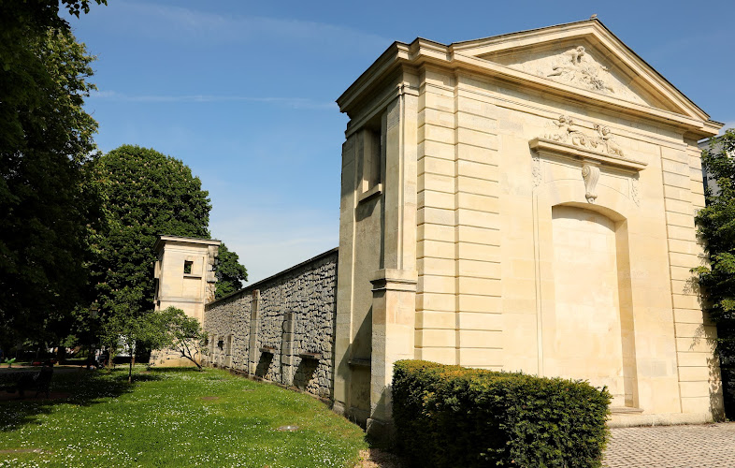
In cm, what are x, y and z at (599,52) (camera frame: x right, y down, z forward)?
(542, -422, 1155)

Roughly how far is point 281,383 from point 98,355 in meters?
18.4

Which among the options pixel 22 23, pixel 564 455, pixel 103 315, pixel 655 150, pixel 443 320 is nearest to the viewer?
pixel 564 455

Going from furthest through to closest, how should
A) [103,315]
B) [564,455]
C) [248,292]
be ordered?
[103,315], [248,292], [564,455]

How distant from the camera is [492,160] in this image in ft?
31.8

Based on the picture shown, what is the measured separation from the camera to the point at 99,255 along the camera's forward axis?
17766 mm

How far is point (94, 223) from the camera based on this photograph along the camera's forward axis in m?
14.2

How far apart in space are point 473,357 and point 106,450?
236 inches

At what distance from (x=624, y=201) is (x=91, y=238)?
16.1 meters

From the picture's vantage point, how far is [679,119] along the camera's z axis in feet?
39.5

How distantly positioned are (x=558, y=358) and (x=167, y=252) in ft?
76.7

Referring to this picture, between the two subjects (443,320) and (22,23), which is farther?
(443,320)

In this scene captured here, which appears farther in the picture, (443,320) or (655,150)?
(655,150)

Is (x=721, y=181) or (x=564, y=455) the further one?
(x=721, y=181)

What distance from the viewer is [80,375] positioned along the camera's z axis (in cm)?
1922

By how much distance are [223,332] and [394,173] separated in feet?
56.4

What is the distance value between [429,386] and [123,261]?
27.0 meters

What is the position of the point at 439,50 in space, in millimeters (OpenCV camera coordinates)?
(1360, -3494, 9422)

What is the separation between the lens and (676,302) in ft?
36.9

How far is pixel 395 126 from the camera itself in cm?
973

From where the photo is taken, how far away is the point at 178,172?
32438 mm

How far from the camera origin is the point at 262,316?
717 inches

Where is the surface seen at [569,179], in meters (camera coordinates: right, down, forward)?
(4.27, -1.16, 10.51)
